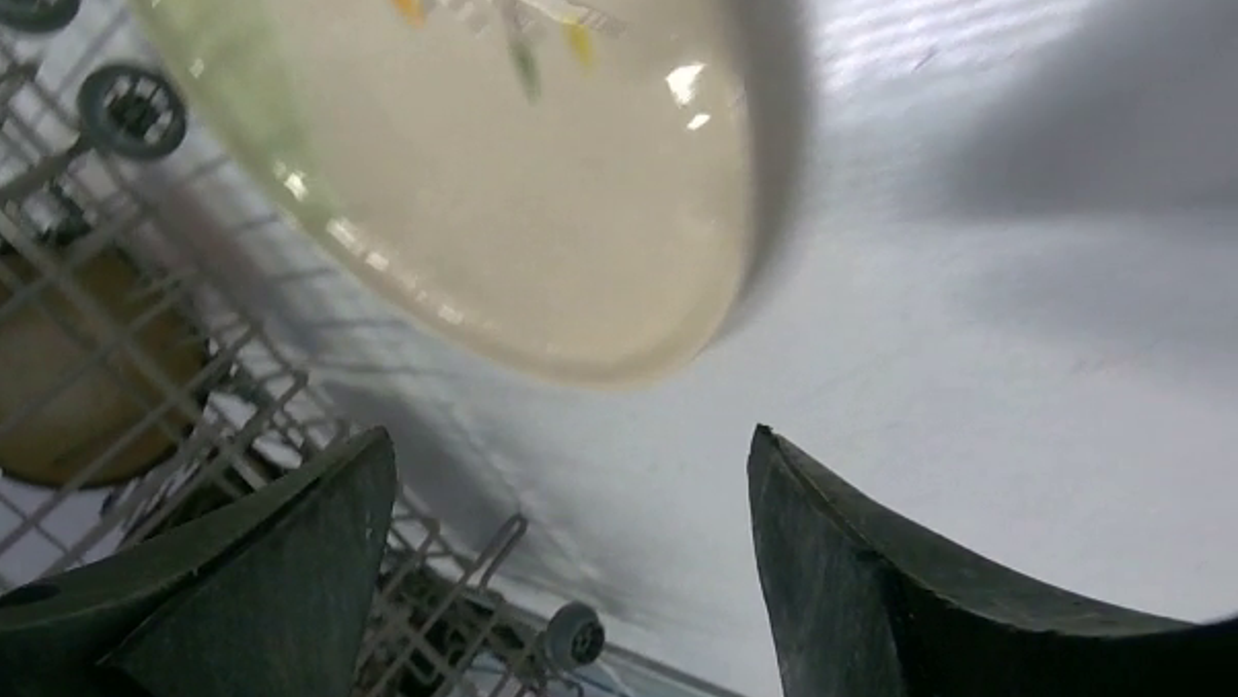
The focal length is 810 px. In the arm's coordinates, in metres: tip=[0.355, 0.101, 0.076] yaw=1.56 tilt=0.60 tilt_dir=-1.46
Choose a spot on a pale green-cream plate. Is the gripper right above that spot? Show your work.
Pale green-cream plate: at (480, 107)
Going straight down, the gripper lands at: (738, 236)
Offset right in the image ≈ -0.074 m
Offset up in the image ≈ 0.003 m
Image right, in the arm's axes = (cos(yaw), sin(yaw)) = (cos(1.56), sin(1.56)) = (0.011, 1.000)
Image up, in the arm's axes = (-sin(yaw), cos(yaw)) = (-1.000, 0.011)
Move = offset right · image right + offset up · image up = -0.074 · (0.011, 1.000) + 0.003 · (-1.000, 0.011) = (-0.004, -0.074) m
Goal = tip + move = (0.355, 0.101) + (-0.004, -0.074) = (0.351, 0.027) m
Length of the move = √((-0.004)² + (-0.074)²) = 0.074 m
Lined up (within 0.02 m)? 0.074 ≥ 0.02, so no
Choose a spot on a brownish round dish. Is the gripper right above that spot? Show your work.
Brownish round dish: at (56, 364)
Going straight down, the gripper lands at: (738, 236)
Offset right in the image ≈ -0.285 m
Offset up in the image ≈ -0.173 m
Image right, in the arm's axes = (cos(yaw), sin(yaw)) = (cos(1.56), sin(1.56)) = (0.011, 1.000)
Image up, in the arm's axes = (-sin(yaw), cos(yaw)) = (-1.000, 0.011)
Move = offset right · image right + offset up · image up = -0.285 · (0.011, 1.000) + (-0.173) · (-1.000, 0.011) = (0.170, -0.287) m
Goal = tip + move = (0.355, 0.101) + (0.170, -0.287) = (0.525, -0.186) m
Length of the move = √(0.170² + (-0.287)²) = 0.334 m
Lined up (within 0.02 m)? 0.334 ≥ 0.02, so no
